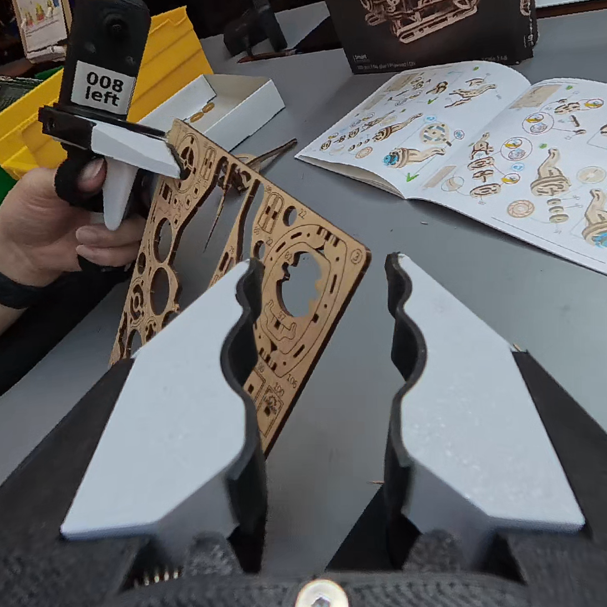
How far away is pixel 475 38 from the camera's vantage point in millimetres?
367

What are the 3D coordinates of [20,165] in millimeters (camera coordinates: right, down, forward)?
(-398, -197, 663)

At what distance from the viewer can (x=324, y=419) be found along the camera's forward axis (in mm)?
230

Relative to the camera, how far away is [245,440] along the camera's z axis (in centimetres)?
7.6

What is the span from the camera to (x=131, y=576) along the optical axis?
5.9 centimetres

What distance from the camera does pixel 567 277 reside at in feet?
0.715

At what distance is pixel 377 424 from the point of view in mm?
215

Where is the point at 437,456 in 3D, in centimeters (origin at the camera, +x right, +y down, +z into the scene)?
(2.2, 2.5, 7.1)

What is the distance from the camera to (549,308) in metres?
0.211

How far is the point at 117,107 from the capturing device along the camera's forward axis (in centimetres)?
34.7

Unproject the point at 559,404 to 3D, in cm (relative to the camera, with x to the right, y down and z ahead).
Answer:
(4.7, 1.8, 7.9)

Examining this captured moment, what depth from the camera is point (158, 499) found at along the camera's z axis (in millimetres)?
68
